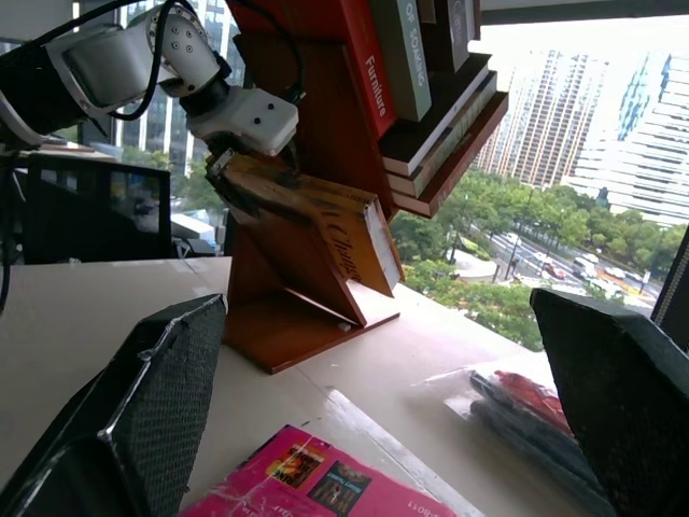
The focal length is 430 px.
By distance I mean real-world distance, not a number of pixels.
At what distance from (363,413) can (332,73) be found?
33.1cm

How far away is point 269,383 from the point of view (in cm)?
44.6

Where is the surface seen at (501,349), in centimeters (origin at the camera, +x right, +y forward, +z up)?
(23.6, 61.4, -13.3)

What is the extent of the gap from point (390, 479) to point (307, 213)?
10.25 inches

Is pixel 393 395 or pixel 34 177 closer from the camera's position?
pixel 393 395

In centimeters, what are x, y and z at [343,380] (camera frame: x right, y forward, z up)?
(0.6, 47.0, -13.6)

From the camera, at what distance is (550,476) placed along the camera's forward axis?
0.37 m

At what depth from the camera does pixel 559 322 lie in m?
0.09

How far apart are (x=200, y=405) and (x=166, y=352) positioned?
17mm

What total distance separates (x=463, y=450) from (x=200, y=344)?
0.37m

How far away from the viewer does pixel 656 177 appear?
3.256ft

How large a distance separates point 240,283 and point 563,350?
542mm

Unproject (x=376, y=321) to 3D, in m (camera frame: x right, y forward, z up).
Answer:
(0.054, 0.614, -0.091)

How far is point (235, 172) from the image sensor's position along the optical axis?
1.490 ft

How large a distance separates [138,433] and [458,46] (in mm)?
473

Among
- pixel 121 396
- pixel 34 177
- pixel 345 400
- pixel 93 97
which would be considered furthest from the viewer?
pixel 34 177

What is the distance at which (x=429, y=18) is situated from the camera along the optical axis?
1.326 ft

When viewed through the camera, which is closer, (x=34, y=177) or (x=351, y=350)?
(x=351, y=350)

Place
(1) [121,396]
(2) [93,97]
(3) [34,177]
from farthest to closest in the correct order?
1. (3) [34,177]
2. (2) [93,97]
3. (1) [121,396]

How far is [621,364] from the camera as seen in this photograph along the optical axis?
69mm

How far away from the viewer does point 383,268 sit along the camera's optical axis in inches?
19.24

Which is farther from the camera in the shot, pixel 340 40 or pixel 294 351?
pixel 294 351

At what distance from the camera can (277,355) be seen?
48.2 centimetres
